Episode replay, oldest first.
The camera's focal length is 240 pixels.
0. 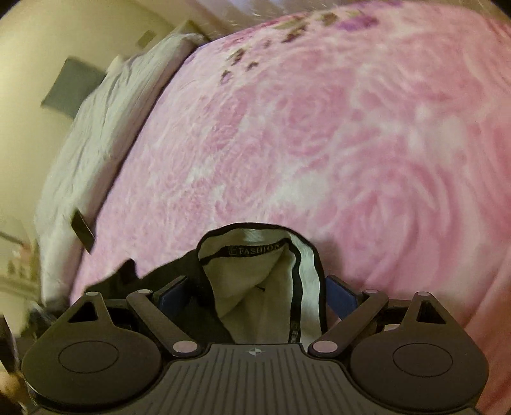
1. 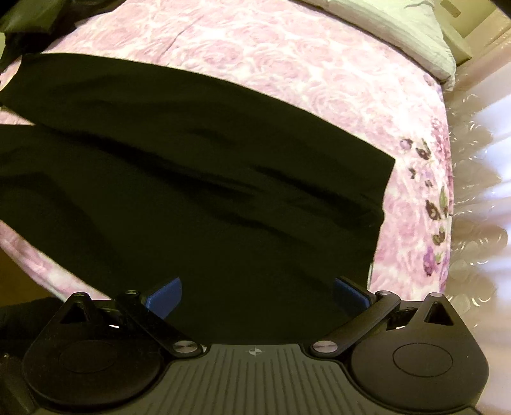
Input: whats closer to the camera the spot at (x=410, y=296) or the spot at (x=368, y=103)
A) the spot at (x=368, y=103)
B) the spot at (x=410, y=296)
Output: B
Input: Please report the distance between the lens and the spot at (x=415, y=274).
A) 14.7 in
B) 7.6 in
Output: A
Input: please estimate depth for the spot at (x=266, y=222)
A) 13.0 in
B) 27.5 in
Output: A
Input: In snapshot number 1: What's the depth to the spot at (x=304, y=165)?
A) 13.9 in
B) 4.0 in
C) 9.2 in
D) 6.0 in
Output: A
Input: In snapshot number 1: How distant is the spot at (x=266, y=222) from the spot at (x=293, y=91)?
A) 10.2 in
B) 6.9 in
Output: A
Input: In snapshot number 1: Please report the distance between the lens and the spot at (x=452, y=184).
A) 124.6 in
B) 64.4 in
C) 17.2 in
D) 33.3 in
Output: C
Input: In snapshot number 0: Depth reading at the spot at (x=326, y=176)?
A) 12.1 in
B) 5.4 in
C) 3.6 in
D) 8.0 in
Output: D
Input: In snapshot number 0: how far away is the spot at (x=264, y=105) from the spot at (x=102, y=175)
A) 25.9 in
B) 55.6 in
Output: A
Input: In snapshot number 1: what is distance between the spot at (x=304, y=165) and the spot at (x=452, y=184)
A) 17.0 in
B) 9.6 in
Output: A
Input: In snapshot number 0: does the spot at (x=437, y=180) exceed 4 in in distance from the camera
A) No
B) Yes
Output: B
